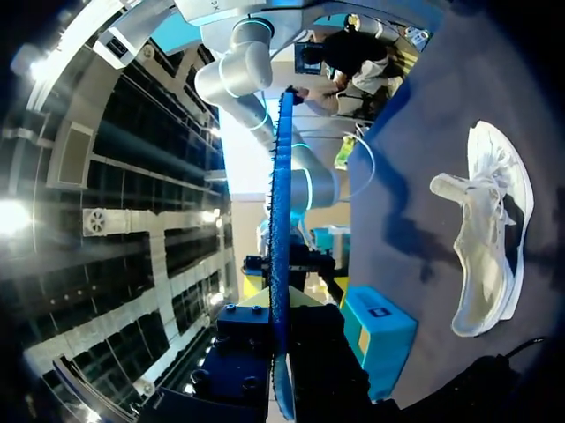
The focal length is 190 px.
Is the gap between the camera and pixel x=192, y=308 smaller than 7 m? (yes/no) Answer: Yes
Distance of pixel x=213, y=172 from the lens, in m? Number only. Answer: 5.60
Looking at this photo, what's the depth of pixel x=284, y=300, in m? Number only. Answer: 0.08
